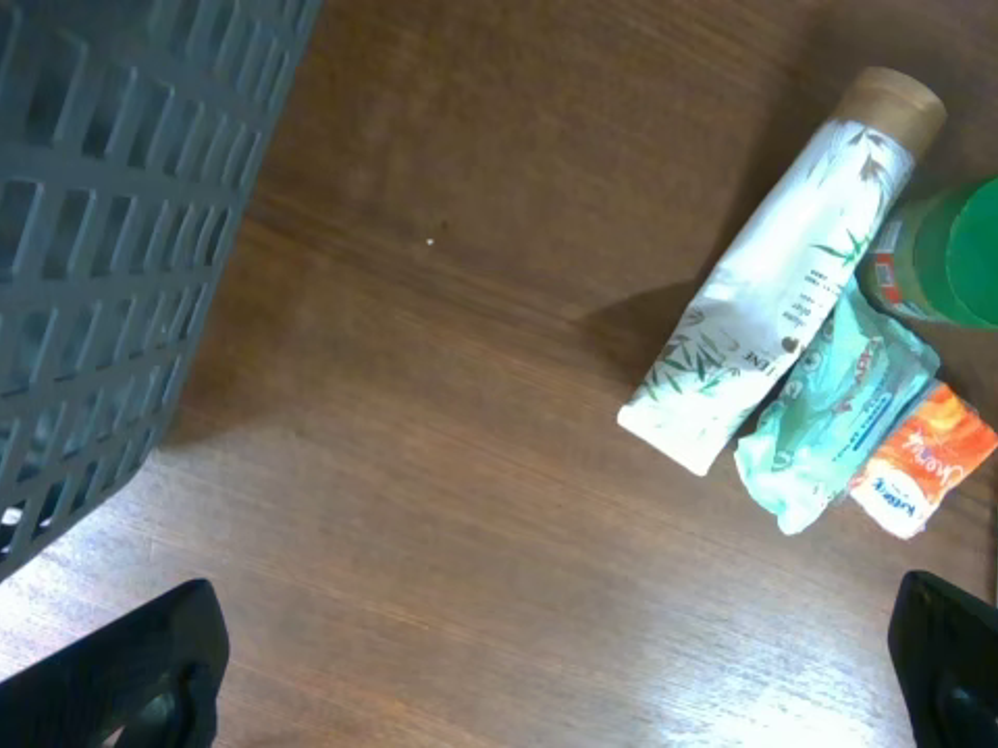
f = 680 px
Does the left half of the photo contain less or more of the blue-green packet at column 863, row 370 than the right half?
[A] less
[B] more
A
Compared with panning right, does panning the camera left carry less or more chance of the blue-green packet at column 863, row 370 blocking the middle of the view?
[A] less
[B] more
A
